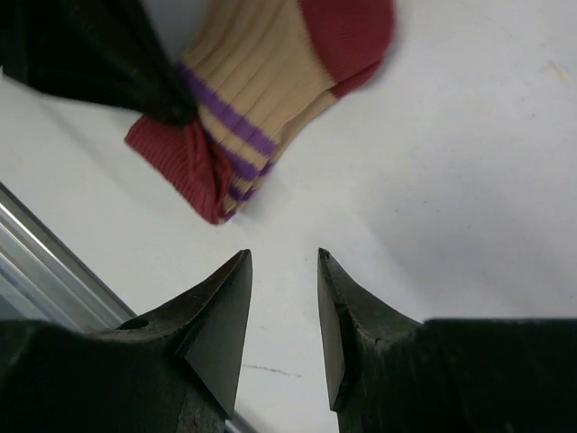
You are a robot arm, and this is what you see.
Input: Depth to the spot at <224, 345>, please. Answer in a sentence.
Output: The depth is 101 mm.
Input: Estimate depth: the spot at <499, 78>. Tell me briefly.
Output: Roughly 181 mm.
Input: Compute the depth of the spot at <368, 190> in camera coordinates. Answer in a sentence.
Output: The depth is 219 mm.
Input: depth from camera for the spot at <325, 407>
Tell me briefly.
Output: 299 mm, roughly.
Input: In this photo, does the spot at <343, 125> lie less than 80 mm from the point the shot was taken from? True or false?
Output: false
